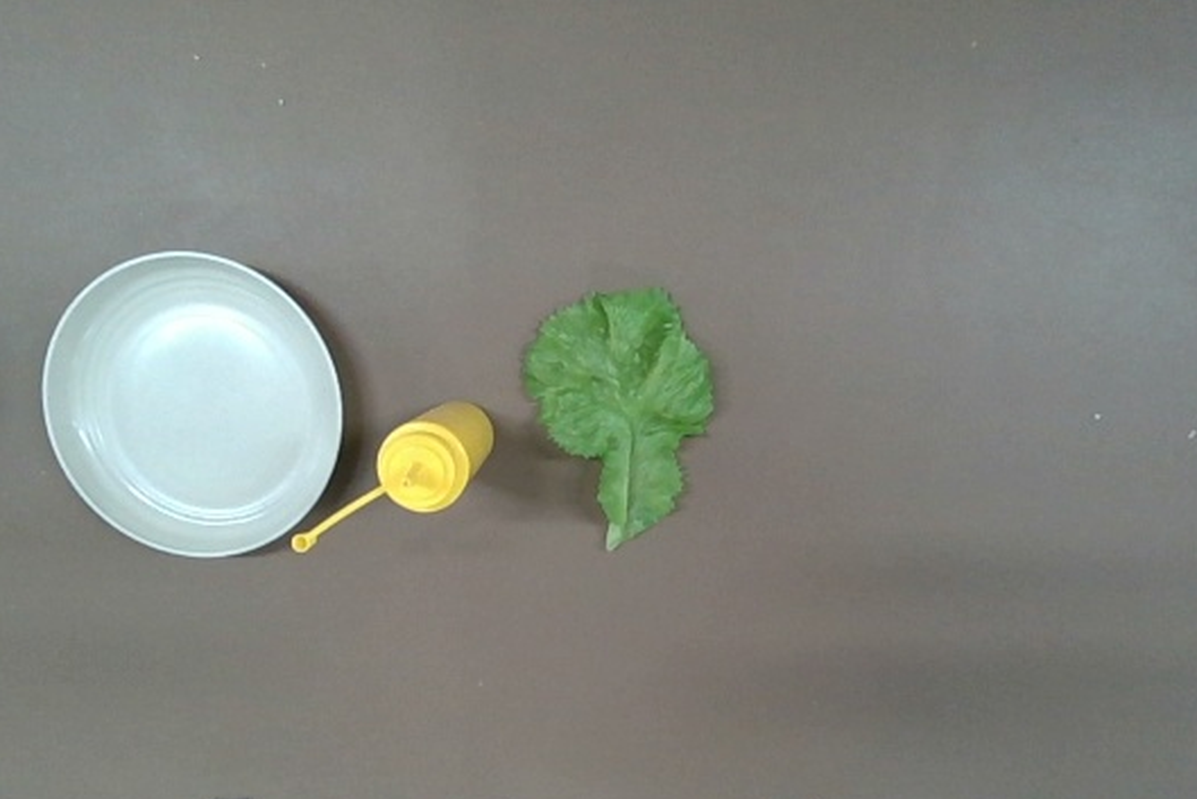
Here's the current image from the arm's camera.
- Please work out how wide the lettuce leaf at pixel (614,374) is. [m] Format: JSON
- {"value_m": 0.108}
- Depth of the lettuce leaf at pixel (614,374) from the viewer? [m] Format: JSON
- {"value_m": 0.563}
